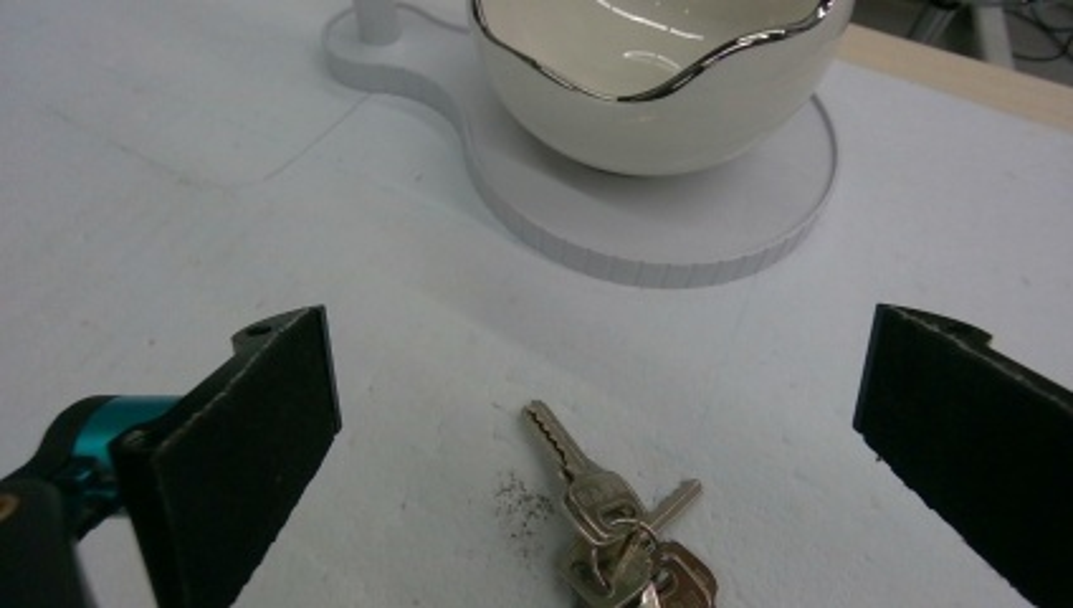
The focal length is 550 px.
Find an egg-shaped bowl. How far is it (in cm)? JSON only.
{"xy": [679, 92], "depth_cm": 16.3}
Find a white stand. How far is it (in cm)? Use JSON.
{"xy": [692, 231], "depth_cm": 21.8}
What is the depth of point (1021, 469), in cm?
6.7
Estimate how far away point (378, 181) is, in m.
0.243
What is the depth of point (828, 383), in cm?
19.9
